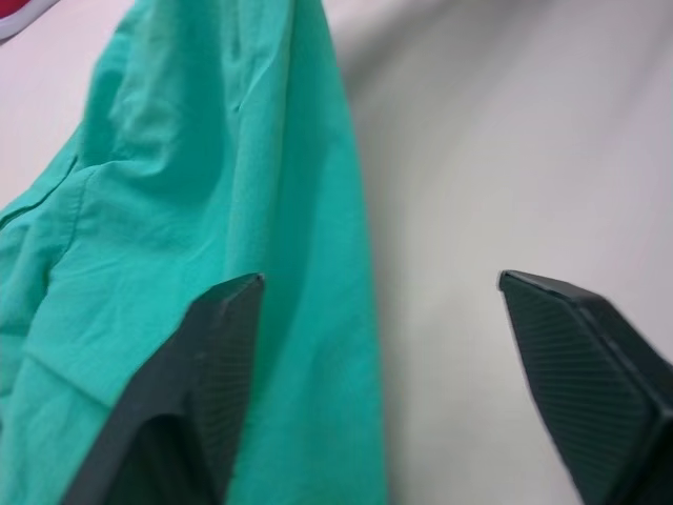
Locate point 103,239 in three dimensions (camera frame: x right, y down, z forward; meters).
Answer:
(-0.104, -0.005, 0.183)

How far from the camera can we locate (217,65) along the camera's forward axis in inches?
7.51

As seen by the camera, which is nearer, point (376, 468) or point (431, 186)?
point (376, 468)

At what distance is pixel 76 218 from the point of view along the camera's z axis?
18.7cm

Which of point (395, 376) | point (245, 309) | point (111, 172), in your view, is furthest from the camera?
point (111, 172)

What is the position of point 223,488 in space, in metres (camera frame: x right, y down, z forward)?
(-0.019, 0.040, 0.068)

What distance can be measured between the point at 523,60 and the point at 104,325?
21.8 centimetres

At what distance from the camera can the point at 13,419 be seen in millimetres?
147

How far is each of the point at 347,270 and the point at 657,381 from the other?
9.1 cm

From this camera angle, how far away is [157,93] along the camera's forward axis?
18.7 cm

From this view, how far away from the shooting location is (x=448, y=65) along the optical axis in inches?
8.44

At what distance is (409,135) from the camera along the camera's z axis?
19.6 centimetres

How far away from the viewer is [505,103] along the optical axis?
18.4 cm

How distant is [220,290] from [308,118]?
3.76 inches

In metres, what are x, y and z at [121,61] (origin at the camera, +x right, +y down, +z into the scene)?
(-0.109, -0.095, 0.207)

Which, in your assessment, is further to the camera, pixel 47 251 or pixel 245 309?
pixel 47 251

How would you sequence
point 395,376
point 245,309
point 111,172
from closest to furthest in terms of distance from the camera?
point 245,309 → point 395,376 → point 111,172

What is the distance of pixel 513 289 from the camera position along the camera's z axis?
0.10 metres

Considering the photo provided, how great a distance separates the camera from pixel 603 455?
0.07 meters

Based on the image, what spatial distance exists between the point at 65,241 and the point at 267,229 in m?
0.11

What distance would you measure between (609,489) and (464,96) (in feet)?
0.57

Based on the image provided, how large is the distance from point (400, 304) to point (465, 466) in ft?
0.18

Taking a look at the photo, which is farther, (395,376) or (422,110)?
(422,110)
